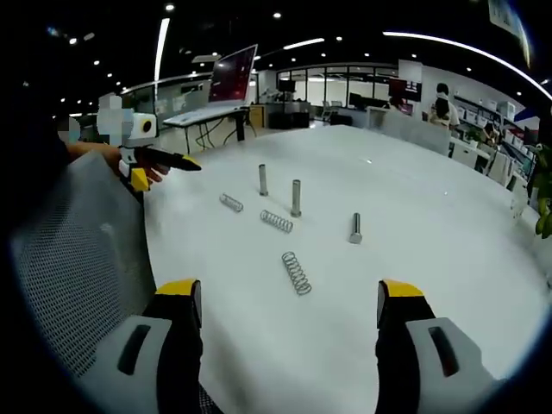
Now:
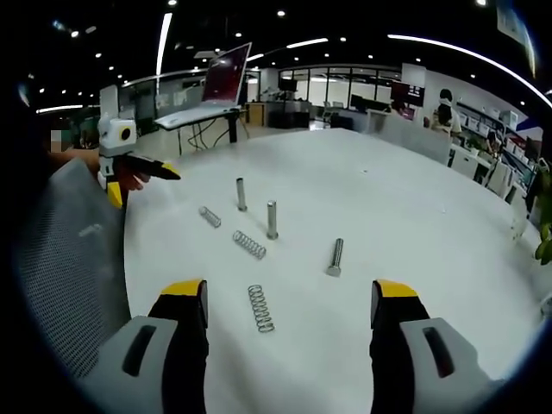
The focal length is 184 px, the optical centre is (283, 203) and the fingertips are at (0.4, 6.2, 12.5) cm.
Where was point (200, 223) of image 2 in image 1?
[222, 210]
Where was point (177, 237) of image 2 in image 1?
[202, 222]
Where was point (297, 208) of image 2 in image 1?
[314, 192]
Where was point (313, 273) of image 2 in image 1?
[337, 243]
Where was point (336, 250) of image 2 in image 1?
[356, 221]
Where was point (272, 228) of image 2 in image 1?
[296, 206]
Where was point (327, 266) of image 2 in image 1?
[349, 235]
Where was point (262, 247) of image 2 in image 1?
[289, 222]
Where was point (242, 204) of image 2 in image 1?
[264, 189]
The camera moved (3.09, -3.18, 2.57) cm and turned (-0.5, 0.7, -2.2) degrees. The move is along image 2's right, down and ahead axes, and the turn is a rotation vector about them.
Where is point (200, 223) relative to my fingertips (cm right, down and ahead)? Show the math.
In image 1: (222, 210)
Lens distortion: too large to triangulate
Estimated depth: about 28.0 cm
Right of the camera: about -13.7 cm
Down from the camera: about 3.3 cm
Offset = (right, down, depth) - fingertips = (-13.7, 3.3, 28.0) - (0.4, 6.2, 12.5) = (-14.1, -2.9, 15.5) cm
Between the fingers? no
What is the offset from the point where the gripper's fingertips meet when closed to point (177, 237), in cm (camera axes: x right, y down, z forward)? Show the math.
In image 1: (202, 222)
Lens distortion: too large to triangulate
Estimated depth: about 24.9 cm
Right of the camera: about -16.6 cm
Down from the camera: about 5.3 cm
Offset = (right, down, depth) - fingertips = (-16.6, 5.3, 24.9) - (0.4, 6.2, 12.5) = (-17.0, -0.9, 12.4) cm
Between the fingers? no
